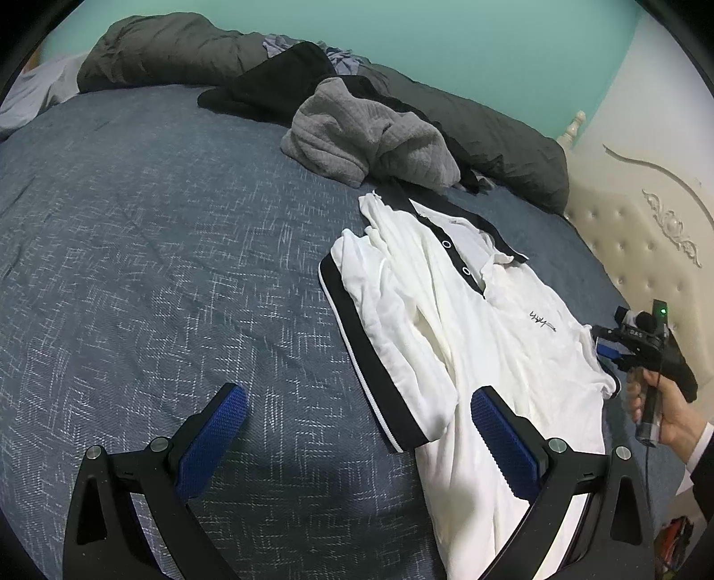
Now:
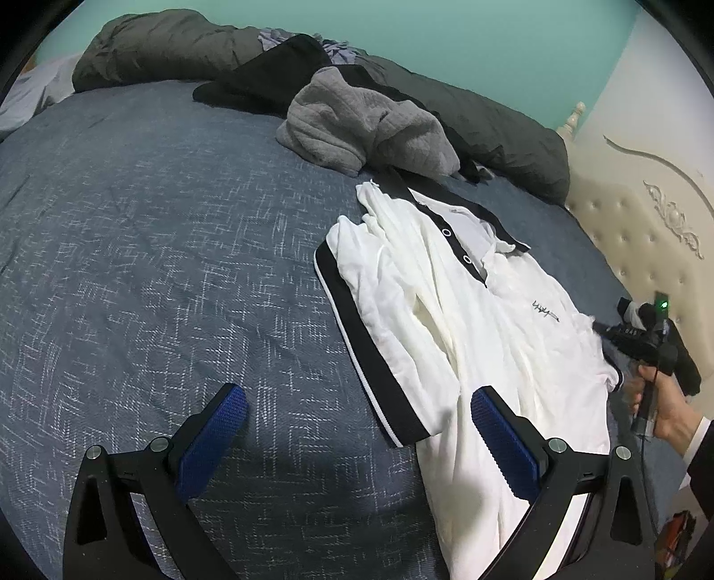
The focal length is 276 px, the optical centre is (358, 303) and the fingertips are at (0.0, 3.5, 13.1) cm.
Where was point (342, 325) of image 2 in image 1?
[345, 335]
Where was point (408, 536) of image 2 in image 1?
[405, 537]
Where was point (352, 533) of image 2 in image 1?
[353, 534]
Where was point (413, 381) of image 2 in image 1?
[412, 390]
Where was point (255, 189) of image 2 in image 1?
[260, 200]
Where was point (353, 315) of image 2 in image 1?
[356, 326]
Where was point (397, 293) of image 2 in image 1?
[398, 305]
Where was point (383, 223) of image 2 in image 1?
[384, 236]
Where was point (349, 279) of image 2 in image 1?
[353, 291]
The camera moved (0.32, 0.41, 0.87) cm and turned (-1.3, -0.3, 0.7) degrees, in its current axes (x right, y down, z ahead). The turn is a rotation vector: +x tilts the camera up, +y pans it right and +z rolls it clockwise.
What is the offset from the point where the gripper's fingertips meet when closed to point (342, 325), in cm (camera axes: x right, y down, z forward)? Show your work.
Same point in image 1: (345, 335)
Lens distortion: small
Without the rotation = (345, 335) rotated by (1.3, 0.3, -0.7) degrees = (347, 329)
Parallax in x = 347 − 342 = 5 px, too small to triangulate
Depth ≈ 18.9 cm
Right of the camera = (x − centre x) × depth ÷ focal length = (342 − 358) × 18.9 ÷ 276 = -1.1 cm
Down from the camera = (y − centre y) × depth ÷ focal length = (325 − 303) × 18.9 ÷ 276 = 1.5 cm
Offset = (right, down, depth) − fingertips = (-1.1, 1.5, 18.9) − (0.0, 3.5, 13.1) = (-1.1, -2.0, 5.8) cm
If I closed now, would that point be between the fingertips? no
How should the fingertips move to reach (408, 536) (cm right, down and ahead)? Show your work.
Same point in image 1: (405, 537)
Lens distortion: too large to triangulate
Depth ≈ 12.5 cm
Right of the camera ≈ 3.1 cm
Down from the camera ≈ 14.6 cm
Offset = (right, down, depth) − fingertips = (3.1, 14.6, 12.5) − (0.0, 3.5, 13.1) = (3.1, 11.1, -0.6) cm
If I closed now, would that point be between the fingertips? no
